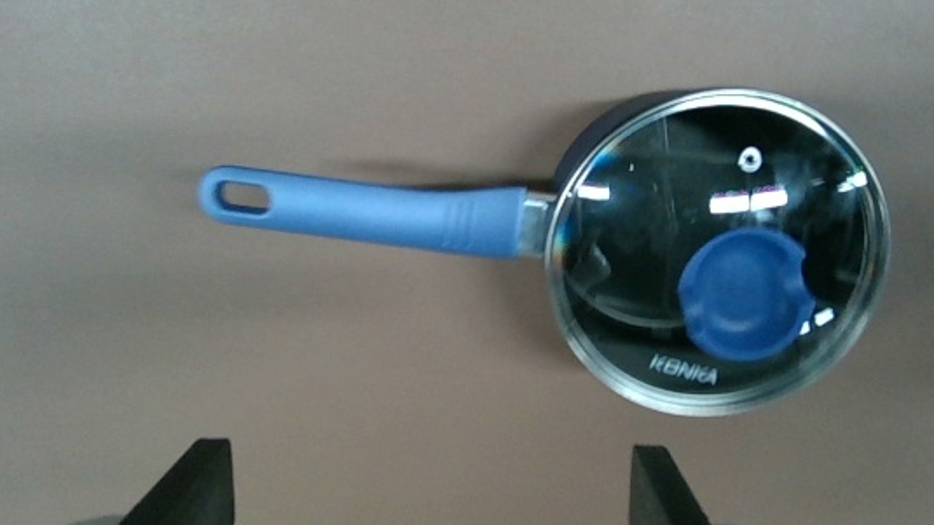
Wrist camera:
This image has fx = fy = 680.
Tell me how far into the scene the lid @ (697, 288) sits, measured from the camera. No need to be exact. 30 cm
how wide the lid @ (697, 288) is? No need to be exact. 17 cm
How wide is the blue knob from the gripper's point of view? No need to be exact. 5 cm
